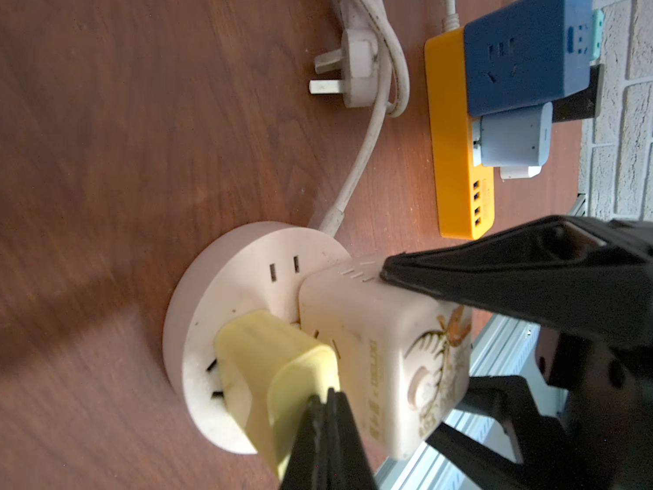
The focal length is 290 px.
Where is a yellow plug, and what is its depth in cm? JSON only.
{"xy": [273, 355], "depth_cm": 8.9}
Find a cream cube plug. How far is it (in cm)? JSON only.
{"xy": [387, 355], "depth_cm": 10.2}
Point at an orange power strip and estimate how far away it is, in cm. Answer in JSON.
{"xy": [455, 183], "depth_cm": 24.3}
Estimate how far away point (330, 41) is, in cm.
16.3
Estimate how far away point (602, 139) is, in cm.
61.2
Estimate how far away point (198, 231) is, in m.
0.13
